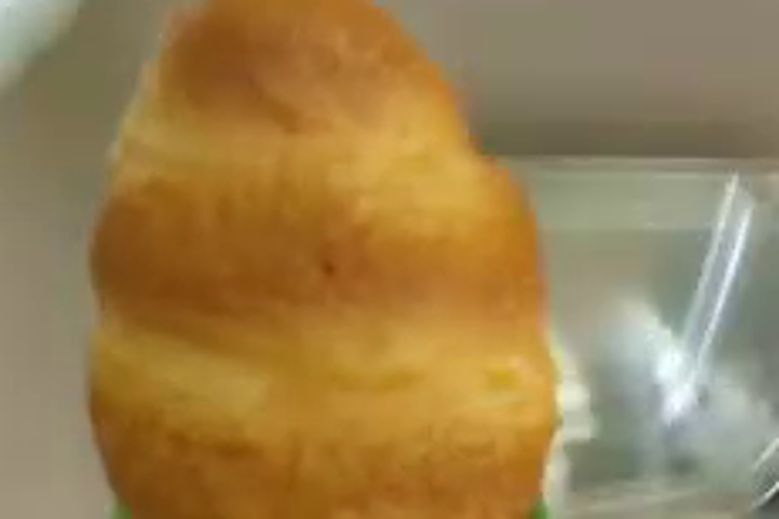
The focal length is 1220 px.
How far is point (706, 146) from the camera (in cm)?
40.1
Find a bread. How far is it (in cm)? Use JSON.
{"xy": [322, 352], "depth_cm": 10.4}
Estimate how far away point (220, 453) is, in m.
0.105
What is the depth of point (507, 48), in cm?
35.8
